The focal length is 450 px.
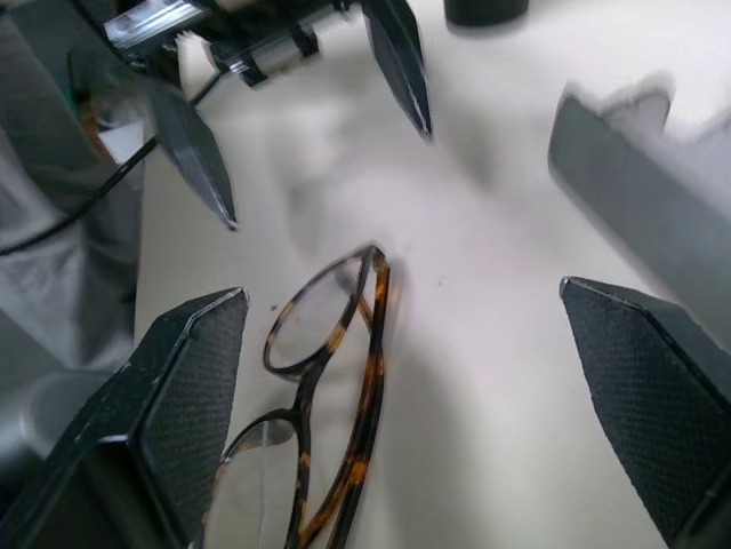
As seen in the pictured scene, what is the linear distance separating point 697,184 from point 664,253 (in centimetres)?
2.5

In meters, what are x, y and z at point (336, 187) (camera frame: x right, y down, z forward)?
(-0.012, -0.045, 0.232)

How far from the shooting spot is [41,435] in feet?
0.924

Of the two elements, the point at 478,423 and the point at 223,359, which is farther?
the point at 478,423

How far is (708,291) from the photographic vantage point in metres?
0.138

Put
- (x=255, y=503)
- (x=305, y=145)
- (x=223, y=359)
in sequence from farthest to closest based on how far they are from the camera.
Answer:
(x=305, y=145) → (x=255, y=503) → (x=223, y=359)

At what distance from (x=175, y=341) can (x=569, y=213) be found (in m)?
0.178

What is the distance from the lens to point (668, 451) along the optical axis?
6.7 cm

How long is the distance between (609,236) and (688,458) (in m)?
0.139

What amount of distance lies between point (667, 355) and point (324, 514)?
0.338ft

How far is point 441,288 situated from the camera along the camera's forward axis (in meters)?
0.179

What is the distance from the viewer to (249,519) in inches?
5.30

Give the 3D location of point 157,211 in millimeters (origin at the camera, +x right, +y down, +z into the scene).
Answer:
(-112, -35, 246)

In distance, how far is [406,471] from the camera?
0.447 ft

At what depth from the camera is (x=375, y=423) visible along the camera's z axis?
0.481 feet

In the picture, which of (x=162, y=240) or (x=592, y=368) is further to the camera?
(x=162, y=240)

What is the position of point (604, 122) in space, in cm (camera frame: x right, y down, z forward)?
(9.0, -5.6, 16.4)

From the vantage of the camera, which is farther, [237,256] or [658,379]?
[237,256]

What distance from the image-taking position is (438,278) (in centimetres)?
18.3

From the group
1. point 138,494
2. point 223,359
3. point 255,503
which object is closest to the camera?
point 138,494

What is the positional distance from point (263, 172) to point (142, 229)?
0.235ft

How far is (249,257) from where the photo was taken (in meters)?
0.209

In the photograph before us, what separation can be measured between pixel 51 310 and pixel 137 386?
936 millimetres
